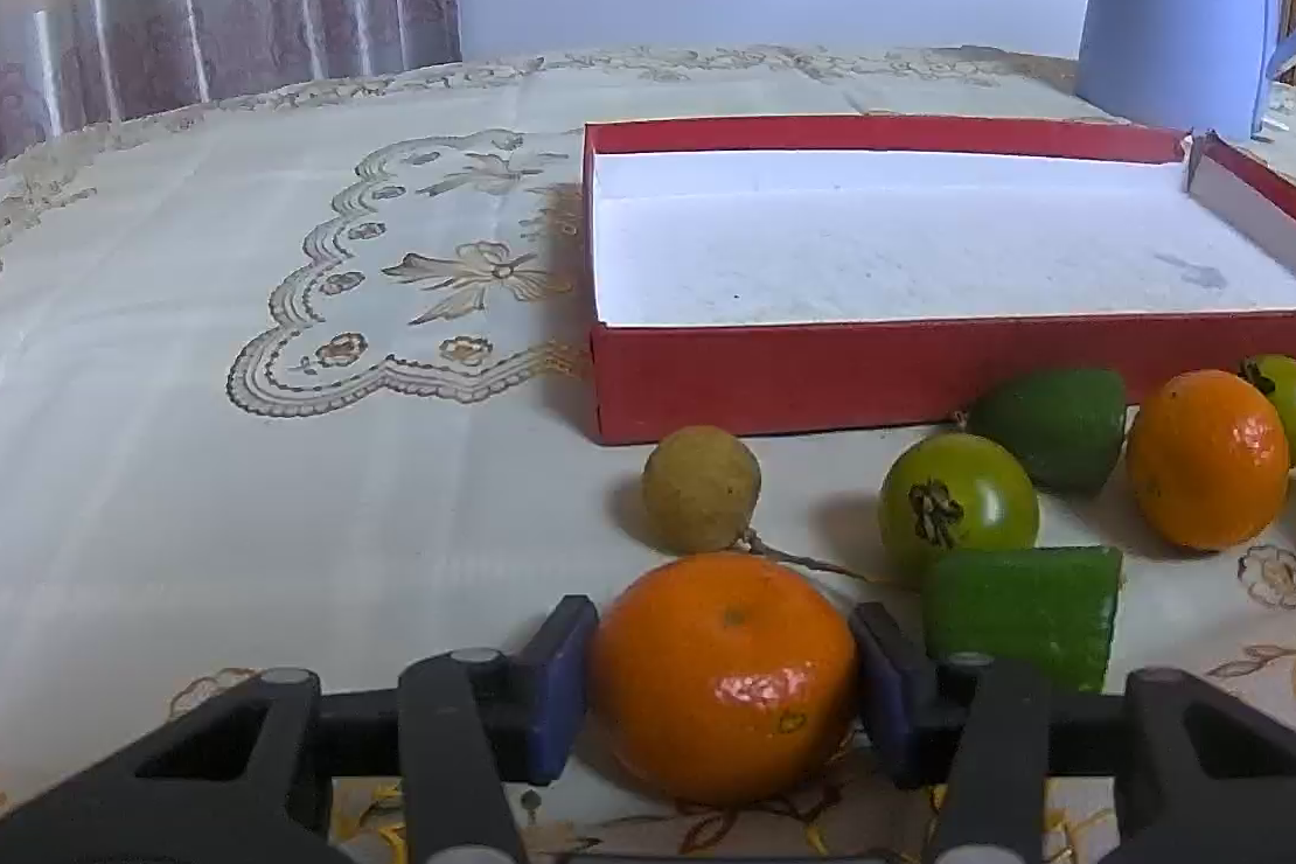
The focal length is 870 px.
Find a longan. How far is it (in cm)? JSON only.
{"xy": [703, 487], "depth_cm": 18.2}
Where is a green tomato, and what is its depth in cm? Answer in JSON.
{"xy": [957, 504], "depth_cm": 16.5}
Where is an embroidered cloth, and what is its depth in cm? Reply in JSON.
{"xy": [169, 324], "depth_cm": 28.2}
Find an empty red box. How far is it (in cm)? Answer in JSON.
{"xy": [987, 370], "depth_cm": 22.2}
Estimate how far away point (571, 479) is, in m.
0.213
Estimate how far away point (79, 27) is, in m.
0.684
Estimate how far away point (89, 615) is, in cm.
16.2
